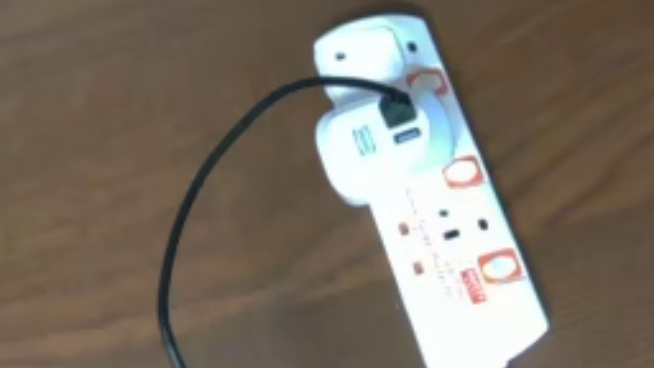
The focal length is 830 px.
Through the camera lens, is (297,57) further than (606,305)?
Yes

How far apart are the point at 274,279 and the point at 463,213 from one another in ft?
0.374

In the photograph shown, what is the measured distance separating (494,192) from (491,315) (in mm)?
71

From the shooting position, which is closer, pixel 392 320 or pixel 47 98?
pixel 392 320

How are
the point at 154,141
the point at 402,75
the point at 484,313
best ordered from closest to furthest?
the point at 484,313 → the point at 402,75 → the point at 154,141

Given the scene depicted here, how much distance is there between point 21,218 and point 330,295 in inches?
8.11

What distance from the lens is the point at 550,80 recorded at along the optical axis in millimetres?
504

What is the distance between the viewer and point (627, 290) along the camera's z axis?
46.8 cm

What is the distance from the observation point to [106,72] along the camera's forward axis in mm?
536

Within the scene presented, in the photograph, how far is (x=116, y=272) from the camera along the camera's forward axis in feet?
1.645

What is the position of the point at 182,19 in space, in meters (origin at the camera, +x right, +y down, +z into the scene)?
(-0.096, -0.109, 0.538)

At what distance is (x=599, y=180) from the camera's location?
1.590 ft

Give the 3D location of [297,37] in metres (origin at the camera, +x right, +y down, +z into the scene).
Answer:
(-0.020, -0.093, 0.525)

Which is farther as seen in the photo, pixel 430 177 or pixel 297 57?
pixel 297 57

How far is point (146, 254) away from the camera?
1.648ft

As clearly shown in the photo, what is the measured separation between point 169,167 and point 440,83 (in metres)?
0.171

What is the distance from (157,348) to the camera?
1.599ft

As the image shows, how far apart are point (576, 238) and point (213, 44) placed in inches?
9.66

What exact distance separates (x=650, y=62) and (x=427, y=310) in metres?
0.194

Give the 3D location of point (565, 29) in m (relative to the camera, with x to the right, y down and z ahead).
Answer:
(0.138, -0.091, 0.512)

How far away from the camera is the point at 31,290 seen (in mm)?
505

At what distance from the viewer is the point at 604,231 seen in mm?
477

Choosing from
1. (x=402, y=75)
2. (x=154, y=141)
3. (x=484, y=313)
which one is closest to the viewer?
(x=484, y=313)
